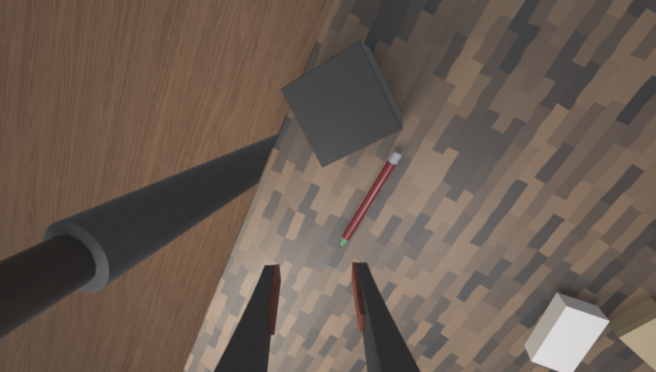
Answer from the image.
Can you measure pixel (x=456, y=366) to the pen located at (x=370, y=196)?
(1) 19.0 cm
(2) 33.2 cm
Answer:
(1) 19.0 cm
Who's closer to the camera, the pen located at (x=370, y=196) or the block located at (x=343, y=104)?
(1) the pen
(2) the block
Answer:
(2) the block
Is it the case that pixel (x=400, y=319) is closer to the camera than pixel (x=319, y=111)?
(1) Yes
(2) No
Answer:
(2) No
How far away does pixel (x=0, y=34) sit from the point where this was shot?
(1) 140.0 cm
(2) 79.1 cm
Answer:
(1) 140.0 cm
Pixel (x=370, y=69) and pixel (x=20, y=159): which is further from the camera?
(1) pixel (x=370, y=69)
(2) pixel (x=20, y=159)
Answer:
(2) pixel (x=20, y=159)
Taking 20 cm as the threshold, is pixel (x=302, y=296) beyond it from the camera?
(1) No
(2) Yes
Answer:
(2) Yes
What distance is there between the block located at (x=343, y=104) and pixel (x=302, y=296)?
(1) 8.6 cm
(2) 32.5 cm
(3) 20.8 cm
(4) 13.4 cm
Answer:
(3) 20.8 cm
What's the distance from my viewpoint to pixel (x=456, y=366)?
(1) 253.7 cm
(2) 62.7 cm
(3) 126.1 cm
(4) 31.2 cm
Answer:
(4) 31.2 cm
